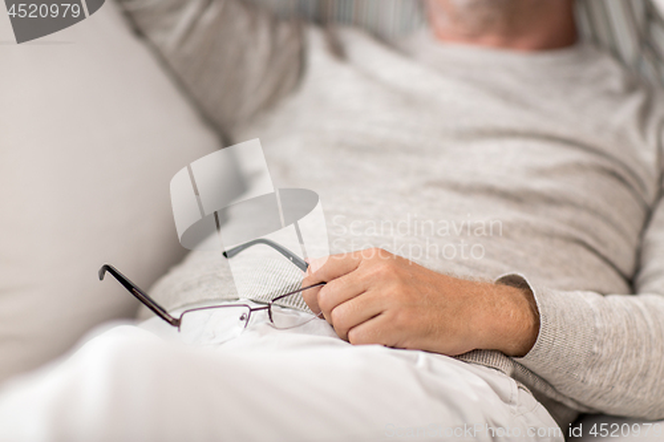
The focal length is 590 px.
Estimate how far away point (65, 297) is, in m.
0.46
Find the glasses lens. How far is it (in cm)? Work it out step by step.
Location: (213, 324)
Endpoints: (179, 331), (249, 317)
Size in the image = √((249 - 179)² + (331 - 317)²) = 71 px
Real size ≈ 5.1 cm
Distance from the camera = focal length × real size / size in the image = 590 × 5.1 / 71 = 42.4 cm
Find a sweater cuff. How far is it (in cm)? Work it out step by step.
Location: (558, 332)
Endpoints: (519, 274), (574, 376)
Size in the image = √((574 - 519)² + (376 - 274)²) = 116 px
Real size ≈ 8.8 cm
Distance from the camera = focal length × real size / size in the image = 590 × 8.8 / 116 = 44.8 cm
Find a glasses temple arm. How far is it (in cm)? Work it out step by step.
Location: (272, 246)
Endpoints: (225, 251), (308, 264)
Size in the image = √((308 - 225)² + (264 - 251)²) = 84 px
Real size ≈ 6.3 cm
Distance from the camera = focal length × real size / size in the image = 590 × 6.3 / 84 = 44.2 cm
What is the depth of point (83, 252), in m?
0.46
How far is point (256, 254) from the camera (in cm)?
45.2
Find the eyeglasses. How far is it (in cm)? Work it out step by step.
Location: (225, 313)
Endpoints: (100, 279), (320, 313)
Size in the image = √((320 - 100)² + (313 - 279)²) = 223 px
Real size ≈ 16.2 cm
Distance from the camera = focal length × real size / size in the image = 590 × 16.2 / 223 = 42.9 cm
